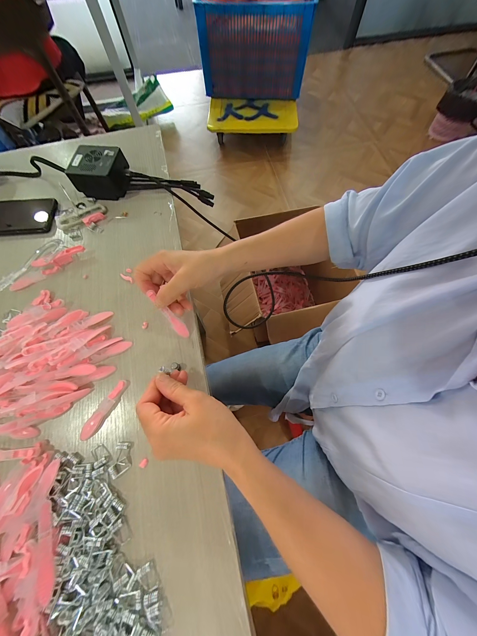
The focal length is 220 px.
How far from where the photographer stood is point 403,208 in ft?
0.752

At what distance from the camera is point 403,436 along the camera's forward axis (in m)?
0.191

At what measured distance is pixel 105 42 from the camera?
1.237m

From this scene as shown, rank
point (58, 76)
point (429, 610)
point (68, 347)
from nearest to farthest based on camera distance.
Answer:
point (429, 610) → point (68, 347) → point (58, 76)

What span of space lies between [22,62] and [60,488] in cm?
162.5

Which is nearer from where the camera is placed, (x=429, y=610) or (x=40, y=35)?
(x=429, y=610)

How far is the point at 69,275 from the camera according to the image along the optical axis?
0.350 metres

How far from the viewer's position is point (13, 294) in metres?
0.338

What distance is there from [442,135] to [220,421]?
2.303m

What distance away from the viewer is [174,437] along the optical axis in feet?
0.628

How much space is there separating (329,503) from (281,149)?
1847mm

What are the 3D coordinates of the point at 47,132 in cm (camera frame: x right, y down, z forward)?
(-119.9, -116.1, 137.0)

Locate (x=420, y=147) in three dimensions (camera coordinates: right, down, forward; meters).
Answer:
(1.245, -1.167, 1.499)

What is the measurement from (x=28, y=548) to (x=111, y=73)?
235.6cm

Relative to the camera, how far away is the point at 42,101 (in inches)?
39.91

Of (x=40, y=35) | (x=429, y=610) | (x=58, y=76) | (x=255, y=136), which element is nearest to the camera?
(x=429, y=610)

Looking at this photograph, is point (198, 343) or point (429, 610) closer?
point (429, 610)

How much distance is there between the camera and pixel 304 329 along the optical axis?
2.304 ft

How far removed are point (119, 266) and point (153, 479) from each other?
0.301m

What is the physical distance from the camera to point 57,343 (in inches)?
11.34

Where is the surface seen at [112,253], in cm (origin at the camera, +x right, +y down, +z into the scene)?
(-20.9, -10.7, 36.2)

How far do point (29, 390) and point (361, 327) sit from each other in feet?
1.300

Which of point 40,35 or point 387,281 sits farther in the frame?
point 40,35
